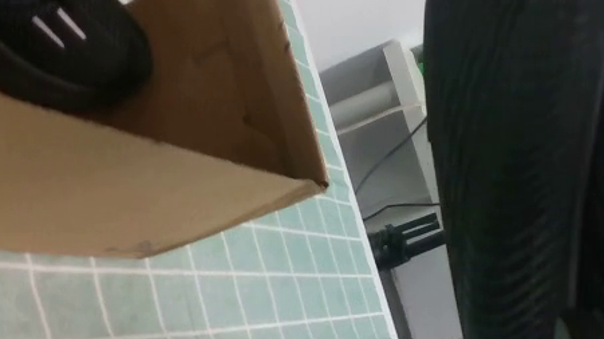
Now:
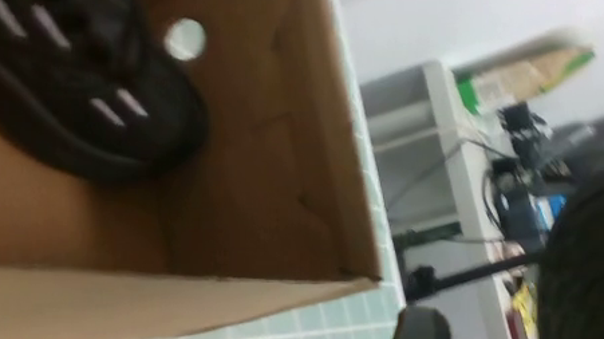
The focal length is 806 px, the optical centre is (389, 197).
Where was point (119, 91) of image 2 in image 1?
[58, 11]
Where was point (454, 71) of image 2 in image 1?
[413, 51]
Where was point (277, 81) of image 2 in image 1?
[213, 9]
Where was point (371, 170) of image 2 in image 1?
[331, 133]
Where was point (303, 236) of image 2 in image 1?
[249, 150]
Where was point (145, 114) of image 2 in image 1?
[84, 37]
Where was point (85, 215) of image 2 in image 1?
hidden
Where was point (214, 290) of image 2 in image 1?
[152, 158]
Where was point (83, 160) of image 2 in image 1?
[31, 84]
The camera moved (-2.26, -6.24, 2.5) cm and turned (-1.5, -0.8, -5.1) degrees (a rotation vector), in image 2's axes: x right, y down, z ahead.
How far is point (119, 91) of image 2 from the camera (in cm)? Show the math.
Same point in image 1: (58, 11)
Lens distortion: small
Without the rotation = (58, 11) rotated by (1.5, 0.8, 5.1) degrees = (88, -39)
Disparity in y = -39 − 91 = -130 px
Pixels from centre = -39 − 197 = -236 px
Depth = (focal length × move down − pixels from centre × move ahead) ÷ disparity = (806 × (-6.24) − (-236) × 2.5) ÷ (-130) = (-5029.44 − (-590)) ÷ (-130) = -4439.44 ÷ (-130) = 34.1 cm
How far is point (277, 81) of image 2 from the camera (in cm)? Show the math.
Same point in image 1: (213, 9)
Lens distortion: small
Without the rotation = (213, 9) rotated by (1.5, 0.8, 5.1) degrees = (242, -27)
Disparity in y = -27 − 81 = -108 px
Pixels from centre = -27 − 197 = -224 px
Depth = (focal length × move down − pixels from centre × move ahead) ÷ disparity = (806 × (-6.24) − (-224) × 2.5) ÷ (-108) = (-5029.44 − (-560)) ÷ (-108) = -4469.44 ÷ (-108) = 41.4 cm
